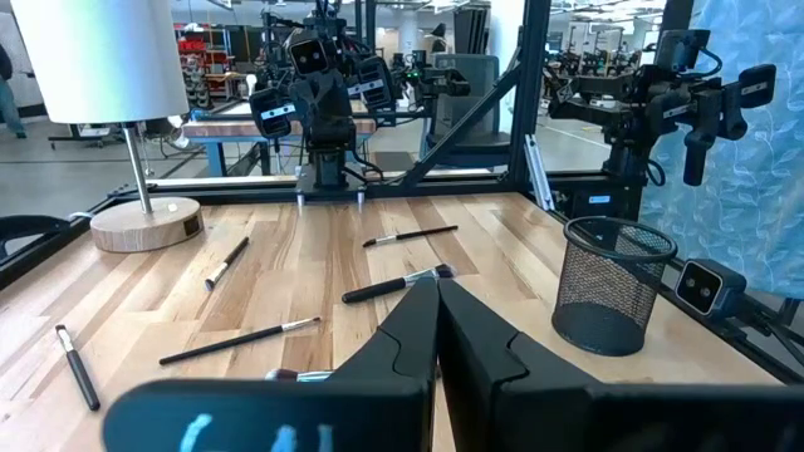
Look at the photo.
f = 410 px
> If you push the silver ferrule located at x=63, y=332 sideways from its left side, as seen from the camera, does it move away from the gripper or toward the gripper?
toward the gripper
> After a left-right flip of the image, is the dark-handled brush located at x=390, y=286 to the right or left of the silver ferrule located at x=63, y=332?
left
